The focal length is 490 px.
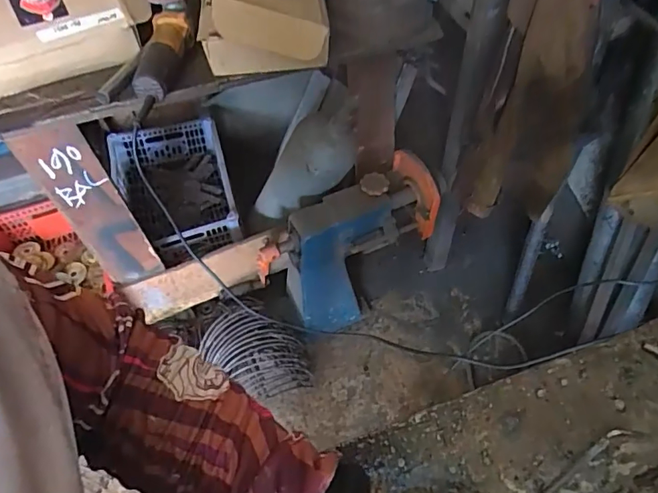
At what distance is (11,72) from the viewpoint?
0.84 meters

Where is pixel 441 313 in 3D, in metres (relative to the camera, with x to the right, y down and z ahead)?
(0.332, 0.197, 1.421)

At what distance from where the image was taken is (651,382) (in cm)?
40.3

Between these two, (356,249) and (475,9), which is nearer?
(475,9)

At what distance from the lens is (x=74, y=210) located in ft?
3.34

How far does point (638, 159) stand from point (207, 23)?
81.3cm

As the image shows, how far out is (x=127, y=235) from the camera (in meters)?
1.10

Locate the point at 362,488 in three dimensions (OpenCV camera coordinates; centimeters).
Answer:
(2.1, 14.9, 29.9)

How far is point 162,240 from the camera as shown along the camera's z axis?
1275 millimetres

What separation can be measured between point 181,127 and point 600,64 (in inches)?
44.90

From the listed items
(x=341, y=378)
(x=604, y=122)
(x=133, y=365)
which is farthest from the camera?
(x=341, y=378)

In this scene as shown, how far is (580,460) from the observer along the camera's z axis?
1.190 ft

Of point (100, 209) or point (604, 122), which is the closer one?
point (100, 209)

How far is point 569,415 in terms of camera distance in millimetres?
390

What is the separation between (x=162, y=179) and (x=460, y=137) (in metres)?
0.88

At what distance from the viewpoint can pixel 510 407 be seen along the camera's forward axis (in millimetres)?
394

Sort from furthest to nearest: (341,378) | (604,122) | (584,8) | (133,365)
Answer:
(341,378)
(604,122)
(584,8)
(133,365)

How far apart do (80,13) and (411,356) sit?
3.508ft

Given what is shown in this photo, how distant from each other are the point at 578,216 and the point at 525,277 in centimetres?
29.0

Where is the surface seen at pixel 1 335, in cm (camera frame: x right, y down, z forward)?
(-13.9, 3.8, 21.2)

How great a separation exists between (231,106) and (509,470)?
57.73 inches

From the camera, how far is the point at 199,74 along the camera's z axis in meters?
0.87

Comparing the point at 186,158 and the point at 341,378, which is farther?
the point at 186,158
